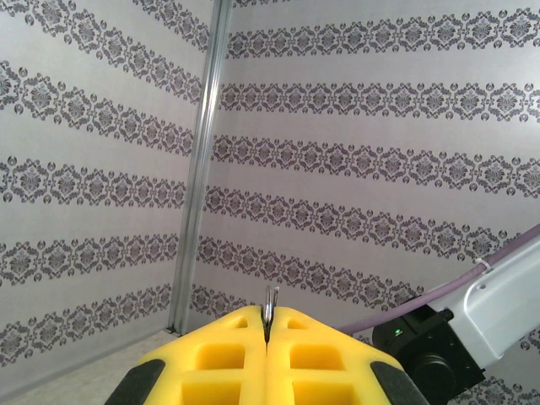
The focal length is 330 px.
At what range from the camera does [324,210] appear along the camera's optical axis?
0.74 meters

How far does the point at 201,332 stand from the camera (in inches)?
3.00

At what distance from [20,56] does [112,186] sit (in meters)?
0.26

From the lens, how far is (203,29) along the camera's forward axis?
2.738ft

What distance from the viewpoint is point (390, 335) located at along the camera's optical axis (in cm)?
29.3

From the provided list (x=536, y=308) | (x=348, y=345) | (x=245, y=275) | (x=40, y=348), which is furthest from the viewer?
(x=245, y=275)

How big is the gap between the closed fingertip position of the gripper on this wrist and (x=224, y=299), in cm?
78.9

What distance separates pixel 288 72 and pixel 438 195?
0.43 m

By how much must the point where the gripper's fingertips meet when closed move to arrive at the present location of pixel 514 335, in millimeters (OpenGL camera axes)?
(200, -70, -170)

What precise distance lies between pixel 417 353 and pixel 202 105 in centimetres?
75.8

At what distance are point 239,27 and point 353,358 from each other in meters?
0.93

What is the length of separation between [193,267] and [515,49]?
33.04 inches

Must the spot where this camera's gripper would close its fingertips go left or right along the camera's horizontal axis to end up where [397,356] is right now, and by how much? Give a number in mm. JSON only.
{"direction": "right", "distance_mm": 107}

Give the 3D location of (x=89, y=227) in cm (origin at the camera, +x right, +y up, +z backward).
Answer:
(-33.6, -4.3, -63.5)

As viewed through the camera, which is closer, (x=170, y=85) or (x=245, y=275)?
(x=170, y=85)

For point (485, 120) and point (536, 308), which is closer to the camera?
point (536, 308)

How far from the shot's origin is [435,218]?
64.7cm

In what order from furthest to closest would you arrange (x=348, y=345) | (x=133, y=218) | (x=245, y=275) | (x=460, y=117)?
(x=245, y=275) → (x=133, y=218) → (x=460, y=117) → (x=348, y=345)

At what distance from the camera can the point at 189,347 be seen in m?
0.07

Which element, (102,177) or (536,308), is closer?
(536,308)

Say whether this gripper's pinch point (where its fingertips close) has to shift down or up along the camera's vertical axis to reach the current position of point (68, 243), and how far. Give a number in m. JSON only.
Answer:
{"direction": "down", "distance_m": 0.035}

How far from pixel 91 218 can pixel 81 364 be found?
0.29 m

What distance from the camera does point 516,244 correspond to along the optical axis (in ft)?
0.97

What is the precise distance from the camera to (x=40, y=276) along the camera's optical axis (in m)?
0.56

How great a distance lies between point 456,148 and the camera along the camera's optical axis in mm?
635

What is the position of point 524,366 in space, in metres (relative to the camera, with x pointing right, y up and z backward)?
(0.457, -0.283, -0.577)

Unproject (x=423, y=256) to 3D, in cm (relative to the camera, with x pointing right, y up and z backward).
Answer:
(31.5, -10.2, -65.4)
